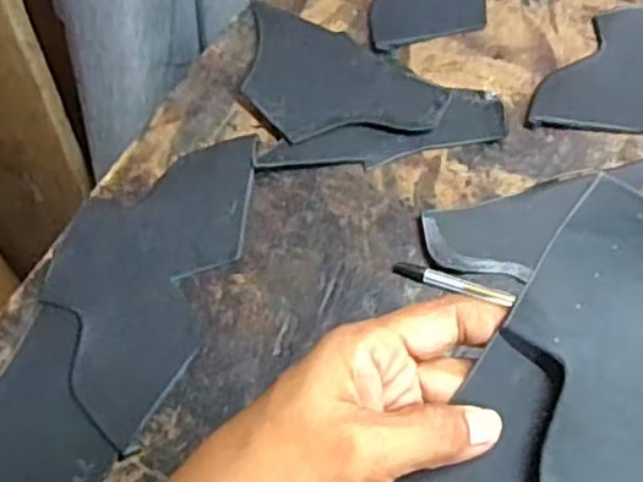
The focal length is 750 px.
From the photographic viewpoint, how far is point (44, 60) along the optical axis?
638 millimetres

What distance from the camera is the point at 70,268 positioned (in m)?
0.427

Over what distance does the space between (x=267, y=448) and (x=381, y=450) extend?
36mm

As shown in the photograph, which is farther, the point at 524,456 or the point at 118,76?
the point at 118,76

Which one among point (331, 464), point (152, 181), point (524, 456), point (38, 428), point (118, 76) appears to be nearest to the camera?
point (331, 464)

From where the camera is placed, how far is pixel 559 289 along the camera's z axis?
256 mm

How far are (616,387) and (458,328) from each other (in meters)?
0.061

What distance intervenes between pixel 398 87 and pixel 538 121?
88 millimetres

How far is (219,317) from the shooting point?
41.2cm

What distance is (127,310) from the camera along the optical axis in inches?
16.34

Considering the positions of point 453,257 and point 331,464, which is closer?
point 331,464

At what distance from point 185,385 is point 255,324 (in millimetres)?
48

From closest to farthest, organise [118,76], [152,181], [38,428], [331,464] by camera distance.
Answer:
[331,464] → [38,428] → [152,181] → [118,76]

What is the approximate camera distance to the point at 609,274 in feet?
0.841

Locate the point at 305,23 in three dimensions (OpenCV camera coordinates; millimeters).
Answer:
(-8, -138, 493)

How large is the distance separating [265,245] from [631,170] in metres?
0.221

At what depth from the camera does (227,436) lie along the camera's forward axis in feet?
0.803

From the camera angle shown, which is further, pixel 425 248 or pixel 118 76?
pixel 118 76

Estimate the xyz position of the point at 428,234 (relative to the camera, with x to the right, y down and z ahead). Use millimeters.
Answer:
(61, -3, 416)

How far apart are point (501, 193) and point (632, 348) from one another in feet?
0.633

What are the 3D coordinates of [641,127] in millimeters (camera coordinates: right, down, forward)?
(198, -70, 446)

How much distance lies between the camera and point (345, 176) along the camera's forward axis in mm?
445

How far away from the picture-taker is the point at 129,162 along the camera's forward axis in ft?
1.502
